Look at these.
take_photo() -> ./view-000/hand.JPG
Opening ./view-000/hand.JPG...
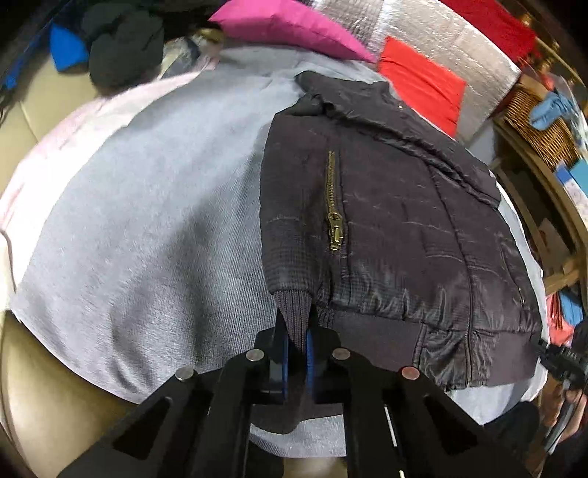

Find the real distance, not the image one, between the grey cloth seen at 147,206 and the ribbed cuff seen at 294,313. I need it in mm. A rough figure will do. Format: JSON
{"answer_mm": 151}
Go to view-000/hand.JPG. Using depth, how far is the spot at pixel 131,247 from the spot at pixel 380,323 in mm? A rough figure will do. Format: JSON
{"answer_mm": 197}
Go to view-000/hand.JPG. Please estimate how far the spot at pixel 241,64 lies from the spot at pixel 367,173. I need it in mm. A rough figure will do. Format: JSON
{"answer_mm": 440}
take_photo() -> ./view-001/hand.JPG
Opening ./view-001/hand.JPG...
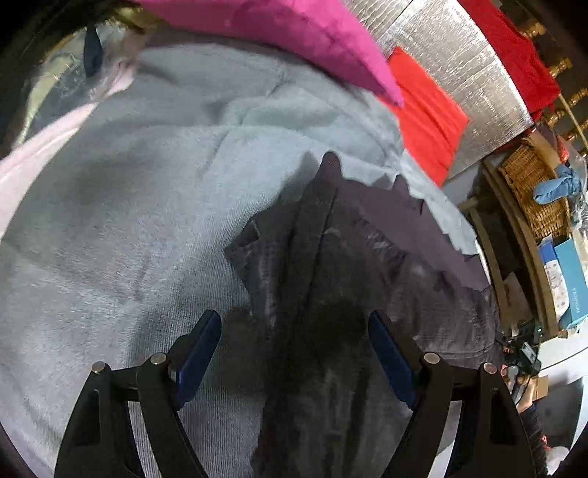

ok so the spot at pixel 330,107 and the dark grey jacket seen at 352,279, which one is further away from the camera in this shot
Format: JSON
{"answer": "spot at pixel 330,107"}
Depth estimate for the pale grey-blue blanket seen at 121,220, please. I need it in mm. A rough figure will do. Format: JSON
{"answer_mm": 118}
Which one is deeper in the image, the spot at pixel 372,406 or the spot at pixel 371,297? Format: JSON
{"answer": "spot at pixel 371,297"}
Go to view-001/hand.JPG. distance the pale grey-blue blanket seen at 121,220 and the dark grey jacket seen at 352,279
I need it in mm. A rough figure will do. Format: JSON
{"answer_mm": 158}
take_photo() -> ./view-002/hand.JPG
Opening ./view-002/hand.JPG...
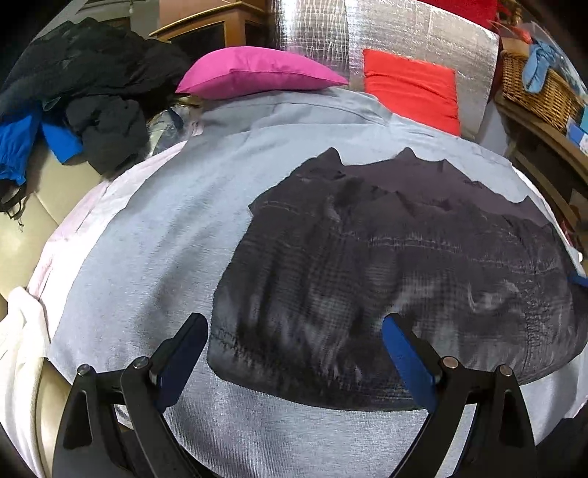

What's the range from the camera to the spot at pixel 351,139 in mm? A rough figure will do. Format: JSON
{"answer_mm": 419}
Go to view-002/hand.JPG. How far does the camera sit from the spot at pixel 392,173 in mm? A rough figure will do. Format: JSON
{"answer_mm": 254}
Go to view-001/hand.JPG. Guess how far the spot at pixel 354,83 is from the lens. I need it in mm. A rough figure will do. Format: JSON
{"answer_mm": 252}
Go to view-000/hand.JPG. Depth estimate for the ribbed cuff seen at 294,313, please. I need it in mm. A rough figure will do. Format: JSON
{"answer_mm": 106}
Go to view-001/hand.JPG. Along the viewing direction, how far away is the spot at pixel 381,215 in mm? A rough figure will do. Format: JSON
{"answer_mm": 220}
